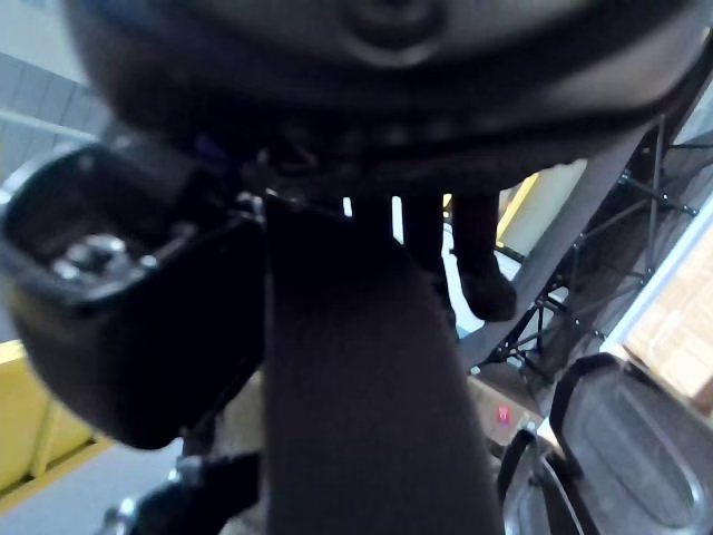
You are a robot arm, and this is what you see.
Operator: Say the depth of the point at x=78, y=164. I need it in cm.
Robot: 5.2 centimetres
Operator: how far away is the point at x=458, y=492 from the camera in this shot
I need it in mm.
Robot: 42 millimetres
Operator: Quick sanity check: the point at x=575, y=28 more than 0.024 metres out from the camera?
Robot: yes
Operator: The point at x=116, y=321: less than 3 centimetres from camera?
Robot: no
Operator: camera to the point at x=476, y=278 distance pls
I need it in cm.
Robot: 11.4 centimetres
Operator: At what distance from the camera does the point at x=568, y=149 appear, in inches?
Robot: 2.3 inches
